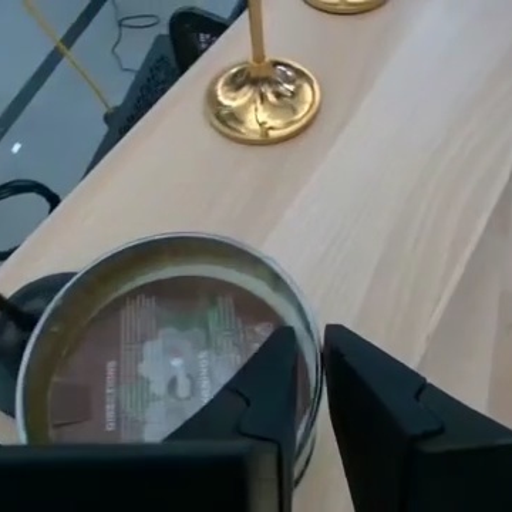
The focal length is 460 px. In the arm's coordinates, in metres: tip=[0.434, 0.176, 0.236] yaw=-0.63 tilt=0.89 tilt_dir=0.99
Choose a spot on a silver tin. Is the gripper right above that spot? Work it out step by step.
Silver tin: pixel (160, 361)
Spot straight below the gripper: (301, 425)
Gap right in the picture ≈ -0.041 m
Gap up in the picture ≈ 0.004 m
Picture right, in the arm's axes = (cos(yaw), sin(yaw)) = (cos(-0.63), sin(-0.63)) = (0.808, -0.589)
Picture up, in the arm's axes = (-sin(yaw), cos(yaw)) = (0.589, 0.808)
Move = gap right * picture right + gap up * picture up = -0.041 * (0.808, -0.589) + 0.004 * (0.589, 0.808) = (-0.031, 0.027) m
New position = tip + move = (0.434, 0.176) + (-0.031, 0.027) = (0.403, 0.203) m
Length of the move = sqrt((-0.031)^2 + 0.027^2) = 0.041 m
Lined up (within 0.02 m)? 0.041 >= 0.02, so no
